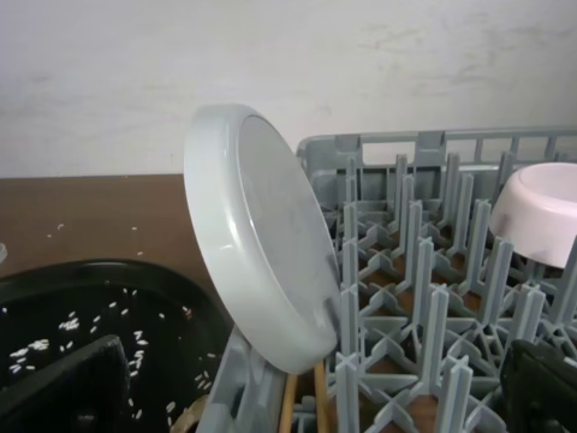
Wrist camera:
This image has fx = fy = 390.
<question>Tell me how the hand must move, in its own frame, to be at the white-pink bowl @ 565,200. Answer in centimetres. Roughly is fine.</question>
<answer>Measured from the fingertips in the tool frame, the white-pink bowl @ 565,200 lies 20 cm to the right, 4 cm down and 21 cm forward.</answer>
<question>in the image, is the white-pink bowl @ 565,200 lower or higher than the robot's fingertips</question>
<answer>In the image, the white-pink bowl @ 565,200 appears higher than the robot's fingertips.</answer>
